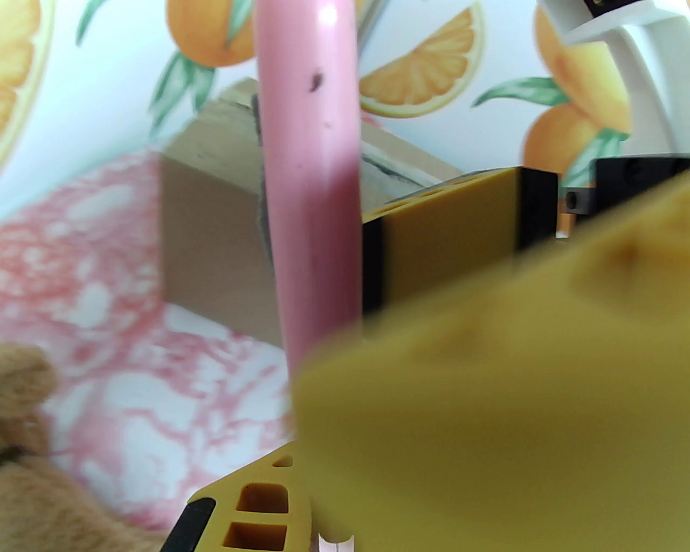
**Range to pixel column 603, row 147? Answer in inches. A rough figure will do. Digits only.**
19

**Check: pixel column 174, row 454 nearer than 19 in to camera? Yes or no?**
Yes.

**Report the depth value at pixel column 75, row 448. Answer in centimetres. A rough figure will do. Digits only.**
20

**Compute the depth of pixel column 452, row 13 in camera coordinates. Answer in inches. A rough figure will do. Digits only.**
20

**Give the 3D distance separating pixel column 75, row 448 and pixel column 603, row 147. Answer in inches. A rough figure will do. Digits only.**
32

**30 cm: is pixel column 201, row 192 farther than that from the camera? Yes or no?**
No.

